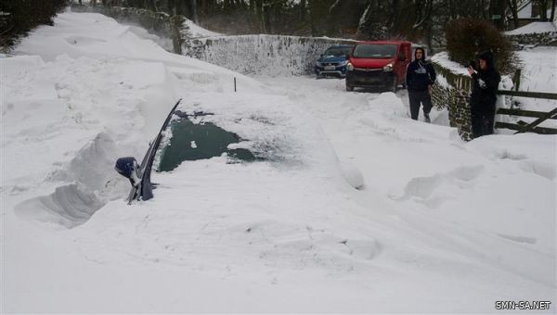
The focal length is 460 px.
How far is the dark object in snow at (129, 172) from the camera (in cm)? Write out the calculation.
Edge pixels: (133, 156), (133, 186)
True size ≈ 25.7 cm
Apparent size = 186 - 156 = 30 px
Distance from the camera = focal length × true size / apparent size = 460 × 25.7 / 30 = 394.1 cm
